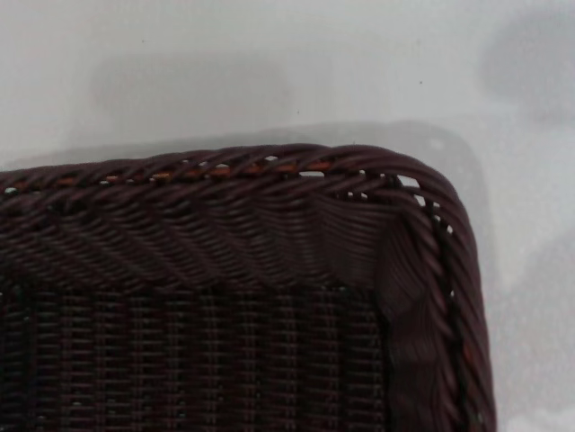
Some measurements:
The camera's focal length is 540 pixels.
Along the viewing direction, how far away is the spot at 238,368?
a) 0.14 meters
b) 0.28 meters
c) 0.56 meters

b

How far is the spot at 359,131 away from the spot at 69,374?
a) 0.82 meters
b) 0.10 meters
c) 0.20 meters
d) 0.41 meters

c

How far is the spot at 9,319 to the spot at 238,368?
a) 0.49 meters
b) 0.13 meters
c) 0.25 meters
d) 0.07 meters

b

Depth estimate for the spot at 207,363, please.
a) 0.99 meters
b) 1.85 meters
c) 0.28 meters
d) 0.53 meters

c

